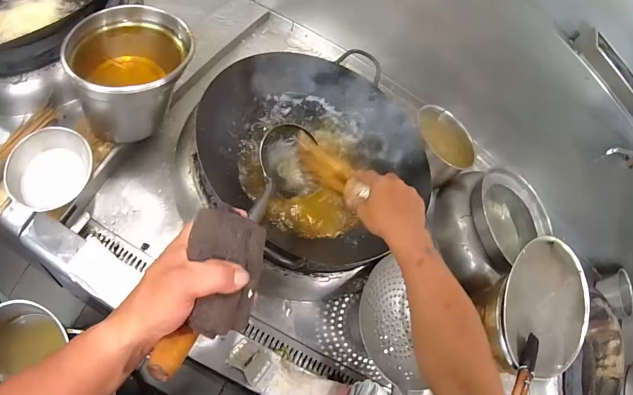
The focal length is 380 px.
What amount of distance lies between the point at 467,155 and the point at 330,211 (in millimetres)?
480

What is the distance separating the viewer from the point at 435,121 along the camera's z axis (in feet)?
3.246

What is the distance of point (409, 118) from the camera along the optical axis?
2.551 ft

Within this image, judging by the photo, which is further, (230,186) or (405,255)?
(230,186)

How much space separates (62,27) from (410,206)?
82.5 centimetres

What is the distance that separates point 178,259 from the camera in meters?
0.294

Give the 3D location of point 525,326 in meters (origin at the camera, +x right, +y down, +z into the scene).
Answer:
(0.442, 0.250, 0.664)

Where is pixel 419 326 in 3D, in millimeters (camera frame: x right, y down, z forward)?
(122, 147, 409)

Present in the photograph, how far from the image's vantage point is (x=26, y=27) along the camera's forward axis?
1.947 ft

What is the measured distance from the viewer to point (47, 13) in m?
0.629

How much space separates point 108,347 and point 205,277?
0.107 meters

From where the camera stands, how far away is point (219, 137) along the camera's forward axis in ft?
2.096

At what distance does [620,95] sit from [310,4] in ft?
3.107

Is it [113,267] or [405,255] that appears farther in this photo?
[113,267]

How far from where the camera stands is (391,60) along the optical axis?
1.091 metres

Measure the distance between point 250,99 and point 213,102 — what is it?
0.098m

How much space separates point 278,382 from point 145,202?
17.36 inches

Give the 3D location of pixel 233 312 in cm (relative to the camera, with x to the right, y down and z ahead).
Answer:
(-6.8, 9.4, 29.3)

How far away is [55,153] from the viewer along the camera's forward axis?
0.567 m

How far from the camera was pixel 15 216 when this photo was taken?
54.7 cm
